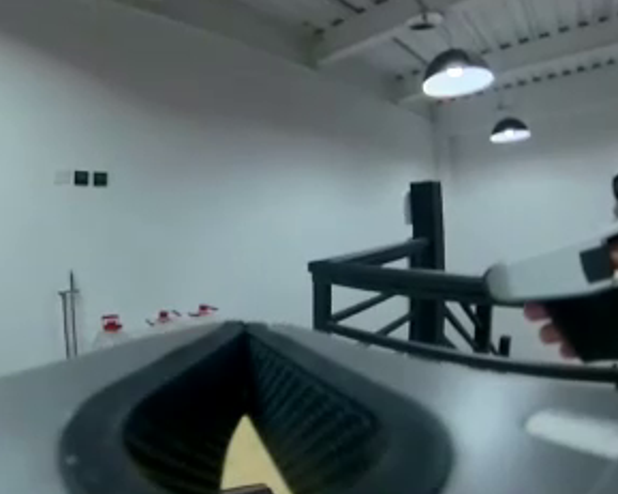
1. the depth at point [52, 13], in metres? No need to be exact.
1.1 m
2. How far from point [137, 16] is point [199, 251], in metres? No need to be exact.
1.6 m
3. At what distance from the camera does point [199, 251] appear, in metres? No need to be exact.
2.1 m
4. Give the depth of point [148, 176] relative to the camera. [metres] No need to be exact.
1.8 m
5. Please give distance of point [522, 289] from point [52, 13]. [metres] No need to be exact.
2.2 m
6. Does point [454, 152] or point [137, 16] sit farther from the camera?
point [454, 152]
7. Looking from the camera, how much further away is point [319, 167] than point [522, 289], in metres? No need to be exact.
2.8 m
